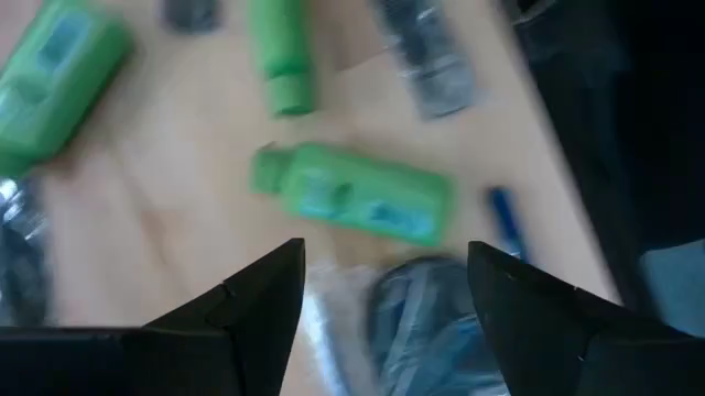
From one end to the other, the green bottle at (388,198) is roughly 100 millimeters.
For the green bottle at (388,198), the width is 35 millimeters.
The green bottle at (388,198) lies at roughly 171 millimeters from the camera.
